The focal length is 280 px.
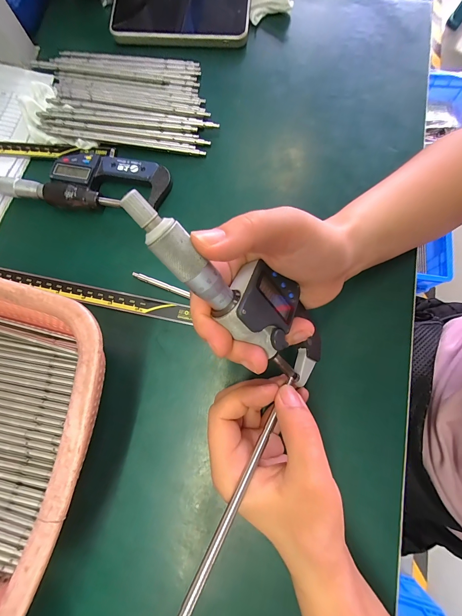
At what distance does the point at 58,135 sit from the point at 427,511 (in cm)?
56.8

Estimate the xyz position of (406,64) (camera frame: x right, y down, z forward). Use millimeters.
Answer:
(182, -253, 290)

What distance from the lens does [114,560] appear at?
8.33 inches

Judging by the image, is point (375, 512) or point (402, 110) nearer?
point (375, 512)

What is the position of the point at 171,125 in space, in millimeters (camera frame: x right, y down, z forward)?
(-60, -184, 282)

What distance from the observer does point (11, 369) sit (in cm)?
22.5

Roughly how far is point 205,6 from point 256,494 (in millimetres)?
473

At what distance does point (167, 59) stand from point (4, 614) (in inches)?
18.04

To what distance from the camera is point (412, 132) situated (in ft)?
0.92

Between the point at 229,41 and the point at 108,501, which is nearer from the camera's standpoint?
the point at 108,501

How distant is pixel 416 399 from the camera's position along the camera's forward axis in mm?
312

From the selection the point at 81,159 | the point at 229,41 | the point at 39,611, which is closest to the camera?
the point at 39,611

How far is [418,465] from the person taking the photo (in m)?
0.31

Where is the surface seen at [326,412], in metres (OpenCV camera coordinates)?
(0.079, 0.086, 0.231)

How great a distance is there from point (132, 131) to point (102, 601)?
15.76 inches

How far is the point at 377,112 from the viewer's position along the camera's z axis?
0.28 meters

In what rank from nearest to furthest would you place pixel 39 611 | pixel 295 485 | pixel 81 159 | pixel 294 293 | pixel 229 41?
pixel 295 485
pixel 294 293
pixel 39 611
pixel 81 159
pixel 229 41

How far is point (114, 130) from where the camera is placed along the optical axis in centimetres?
28.1

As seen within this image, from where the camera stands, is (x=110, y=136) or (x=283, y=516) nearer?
(x=283, y=516)

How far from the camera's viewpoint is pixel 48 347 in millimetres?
227

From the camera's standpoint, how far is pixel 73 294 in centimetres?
25.2

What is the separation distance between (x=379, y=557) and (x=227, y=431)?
0.15 m

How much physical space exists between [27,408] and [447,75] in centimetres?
124.6
